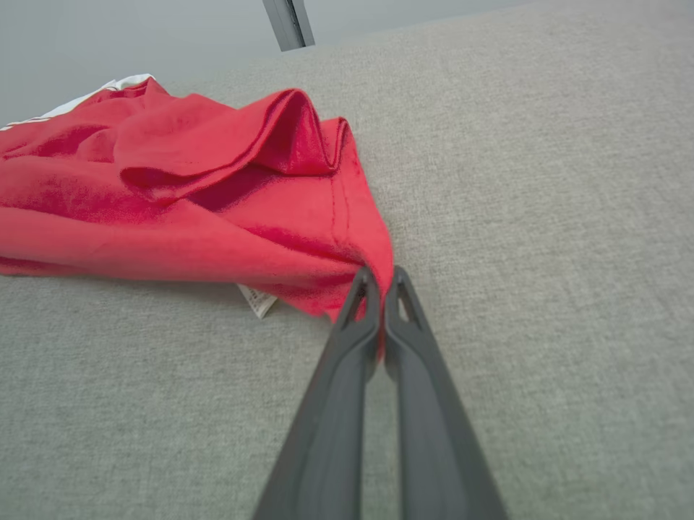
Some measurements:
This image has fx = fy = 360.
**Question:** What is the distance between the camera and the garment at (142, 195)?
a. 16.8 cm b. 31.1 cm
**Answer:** a

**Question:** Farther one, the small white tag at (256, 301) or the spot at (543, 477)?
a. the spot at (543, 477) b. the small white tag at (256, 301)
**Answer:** b

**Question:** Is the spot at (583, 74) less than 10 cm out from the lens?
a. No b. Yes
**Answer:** a

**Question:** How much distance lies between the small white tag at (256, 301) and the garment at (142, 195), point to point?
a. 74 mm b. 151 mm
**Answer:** a

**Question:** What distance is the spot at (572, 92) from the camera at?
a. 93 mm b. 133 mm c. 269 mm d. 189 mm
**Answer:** d

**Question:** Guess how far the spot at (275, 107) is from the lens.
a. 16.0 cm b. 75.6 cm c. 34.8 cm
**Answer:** a

